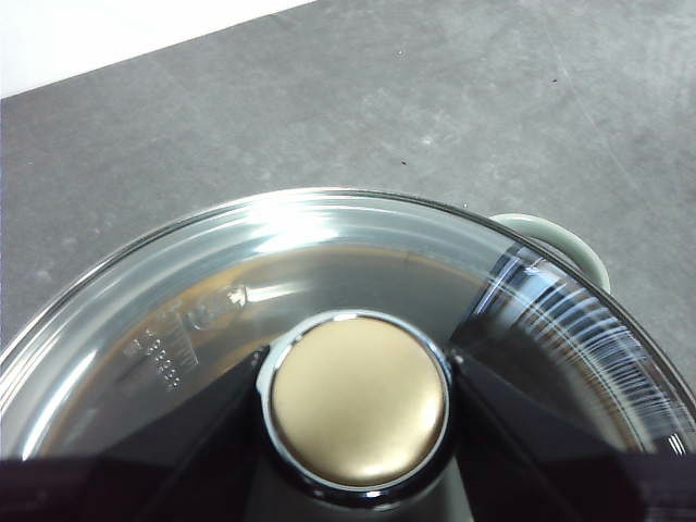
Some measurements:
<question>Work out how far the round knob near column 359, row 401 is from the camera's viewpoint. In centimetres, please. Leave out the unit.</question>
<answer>9.9</answer>
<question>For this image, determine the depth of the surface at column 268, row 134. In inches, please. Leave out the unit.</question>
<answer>17.9</answer>
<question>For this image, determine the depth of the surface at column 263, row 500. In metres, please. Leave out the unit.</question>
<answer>0.106</answer>
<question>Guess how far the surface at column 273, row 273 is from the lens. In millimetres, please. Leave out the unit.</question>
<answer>185</answer>
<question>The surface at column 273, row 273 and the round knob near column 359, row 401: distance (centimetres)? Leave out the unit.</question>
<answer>9.5</answer>
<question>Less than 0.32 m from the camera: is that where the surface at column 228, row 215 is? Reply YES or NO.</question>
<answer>YES</answer>
